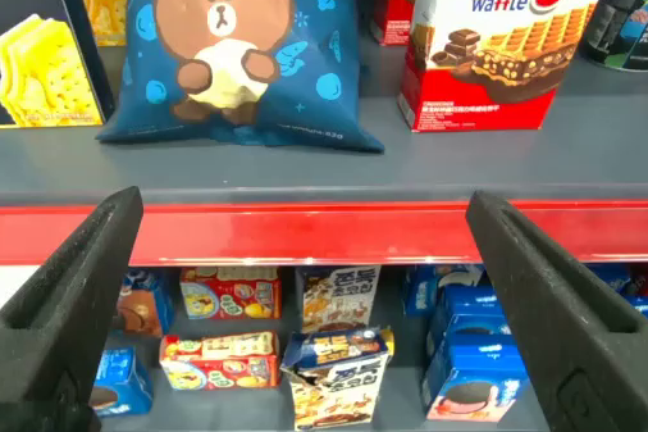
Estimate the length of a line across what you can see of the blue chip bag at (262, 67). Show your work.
Actual size: about 14.9 cm
Edge pixels: (126, 63), (359, 71)
Apparent size = sqrt((359 - 126)^2 + (71 - 63)^2) = 233 px
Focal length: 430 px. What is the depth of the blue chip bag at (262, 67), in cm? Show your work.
Distance from the camera = focal length * actual size / apparent size = 430 * 14.9 / 233 = 27.5 cm
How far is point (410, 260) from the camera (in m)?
0.272
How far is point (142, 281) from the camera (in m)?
0.557
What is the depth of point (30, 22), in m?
0.280
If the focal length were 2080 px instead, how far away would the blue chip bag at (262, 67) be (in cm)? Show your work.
Distance from the camera = focal length * actual size / apparent size = 2080 * 14.9 / 233 = 133.0 cm
